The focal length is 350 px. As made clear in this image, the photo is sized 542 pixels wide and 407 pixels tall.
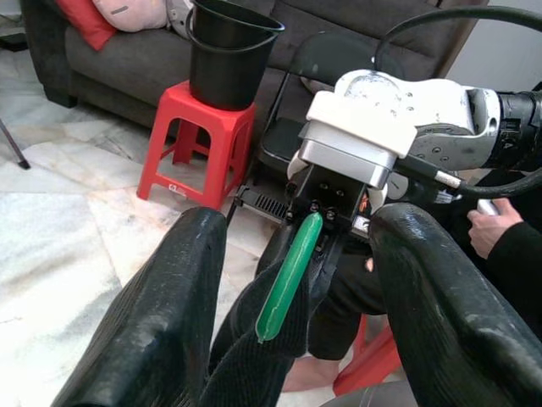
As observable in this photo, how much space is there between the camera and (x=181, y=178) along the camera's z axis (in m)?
1.438

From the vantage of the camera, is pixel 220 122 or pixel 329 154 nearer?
pixel 329 154

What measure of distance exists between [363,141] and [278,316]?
91mm

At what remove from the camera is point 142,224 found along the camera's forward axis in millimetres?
1173

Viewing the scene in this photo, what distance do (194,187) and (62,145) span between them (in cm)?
54.0

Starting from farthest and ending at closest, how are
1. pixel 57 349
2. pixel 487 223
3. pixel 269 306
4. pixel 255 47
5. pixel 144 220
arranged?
1. pixel 144 220
2. pixel 255 47
3. pixel 57 349
4. pixel 487 223
5. pixel 269 306

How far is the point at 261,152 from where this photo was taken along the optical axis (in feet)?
3.620

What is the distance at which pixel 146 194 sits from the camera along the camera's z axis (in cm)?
126.2

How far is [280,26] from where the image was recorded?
105.6 centimetres

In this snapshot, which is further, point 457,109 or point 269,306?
point 457,109

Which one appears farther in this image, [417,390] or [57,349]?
[57,349]

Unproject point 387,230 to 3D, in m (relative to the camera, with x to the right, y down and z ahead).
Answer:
(0.029, 0.007, 0.089)

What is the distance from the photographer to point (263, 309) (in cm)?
11.3

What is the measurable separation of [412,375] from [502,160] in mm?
252

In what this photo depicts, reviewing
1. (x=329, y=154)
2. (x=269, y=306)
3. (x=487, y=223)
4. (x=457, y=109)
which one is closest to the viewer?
(x=269, y=306)

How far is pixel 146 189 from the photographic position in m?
1.253

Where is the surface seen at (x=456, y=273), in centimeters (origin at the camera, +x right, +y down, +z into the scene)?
(3.4, 1.3, 6.5)

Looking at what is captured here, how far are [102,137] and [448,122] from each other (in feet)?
4.973

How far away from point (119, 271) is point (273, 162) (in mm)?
566

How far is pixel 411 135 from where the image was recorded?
0.518 ft

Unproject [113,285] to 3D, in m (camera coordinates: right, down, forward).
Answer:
(-0.461, 0.232, 0.970)

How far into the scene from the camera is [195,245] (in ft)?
0.240

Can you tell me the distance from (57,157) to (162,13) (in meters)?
0.755
